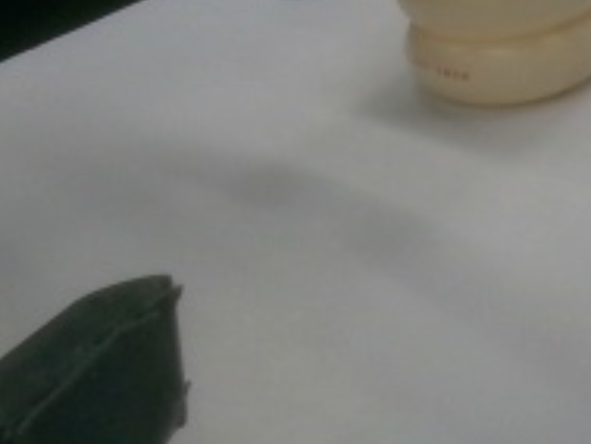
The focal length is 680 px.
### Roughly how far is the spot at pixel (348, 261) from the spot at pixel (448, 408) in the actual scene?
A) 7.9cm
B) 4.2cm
A

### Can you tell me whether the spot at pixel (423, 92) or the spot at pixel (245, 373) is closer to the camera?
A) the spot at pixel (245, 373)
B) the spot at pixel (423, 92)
A

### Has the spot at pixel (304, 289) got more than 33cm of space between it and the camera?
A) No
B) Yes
A

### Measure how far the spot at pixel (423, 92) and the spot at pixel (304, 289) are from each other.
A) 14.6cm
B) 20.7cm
A

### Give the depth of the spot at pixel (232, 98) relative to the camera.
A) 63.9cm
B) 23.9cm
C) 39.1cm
C

